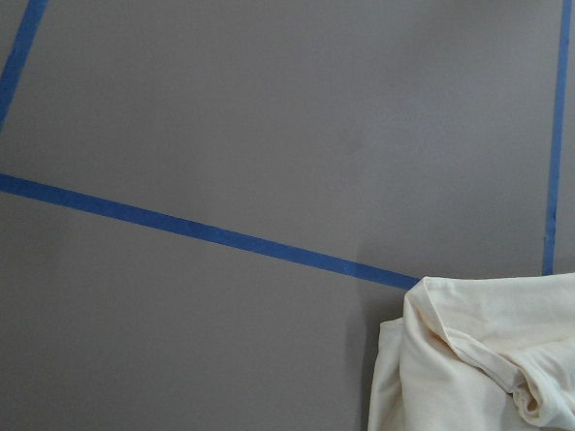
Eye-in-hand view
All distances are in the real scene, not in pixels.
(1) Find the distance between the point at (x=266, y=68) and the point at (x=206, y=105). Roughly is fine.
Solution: roughly 5 centimeters
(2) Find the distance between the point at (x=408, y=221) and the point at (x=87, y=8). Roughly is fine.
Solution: roughly 26 centimeters
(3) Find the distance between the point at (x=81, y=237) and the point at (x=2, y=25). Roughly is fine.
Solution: roughly 14 centimeters
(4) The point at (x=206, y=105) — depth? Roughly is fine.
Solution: roughly 30 centimeters
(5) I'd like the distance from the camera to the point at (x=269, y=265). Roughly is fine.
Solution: roughly 29 centimeters
